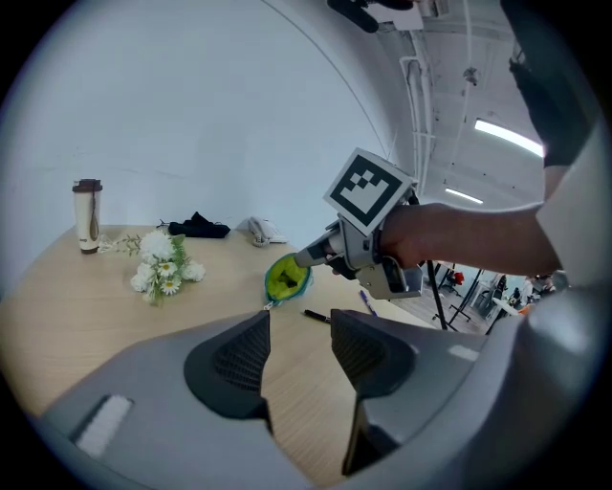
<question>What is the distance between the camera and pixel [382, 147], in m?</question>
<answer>1.702 m.</answer>
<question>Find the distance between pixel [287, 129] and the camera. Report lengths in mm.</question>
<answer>712 mm.</answer>
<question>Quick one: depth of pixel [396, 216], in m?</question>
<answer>0.131 m.</answer>
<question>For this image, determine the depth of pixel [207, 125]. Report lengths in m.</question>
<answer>0.439 m.</answer>
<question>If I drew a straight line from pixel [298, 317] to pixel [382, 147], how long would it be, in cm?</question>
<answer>239.1 cm.</answer>
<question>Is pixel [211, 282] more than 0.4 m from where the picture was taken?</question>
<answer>No.</answer>
